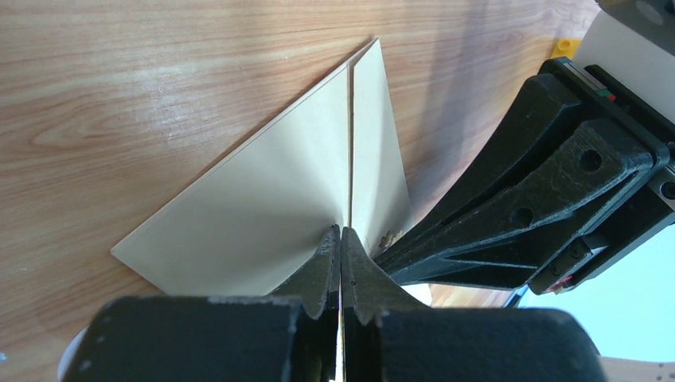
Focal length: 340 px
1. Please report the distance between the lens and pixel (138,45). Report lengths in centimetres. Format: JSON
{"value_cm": 7.6}
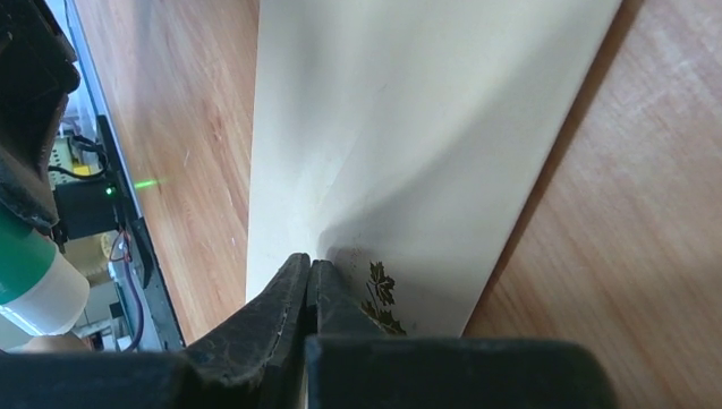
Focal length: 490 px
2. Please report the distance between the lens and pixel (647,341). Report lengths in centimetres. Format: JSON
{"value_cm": 7.5}
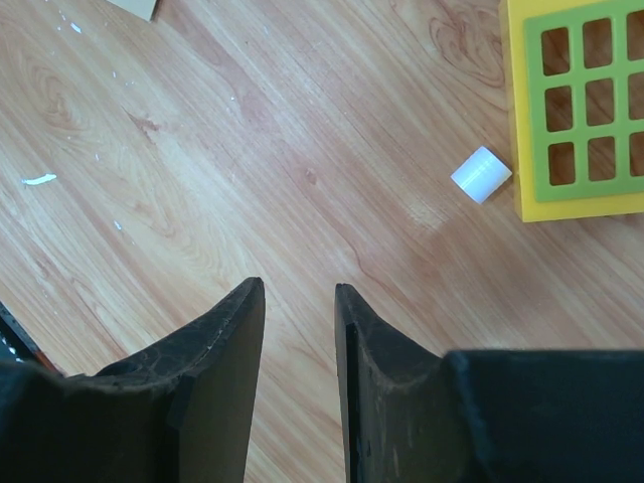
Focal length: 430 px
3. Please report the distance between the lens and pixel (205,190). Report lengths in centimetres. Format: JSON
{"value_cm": 26.3}
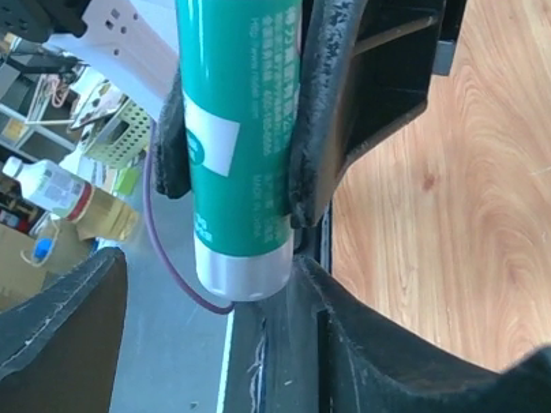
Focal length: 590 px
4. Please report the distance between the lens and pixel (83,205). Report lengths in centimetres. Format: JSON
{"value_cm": 95.1}
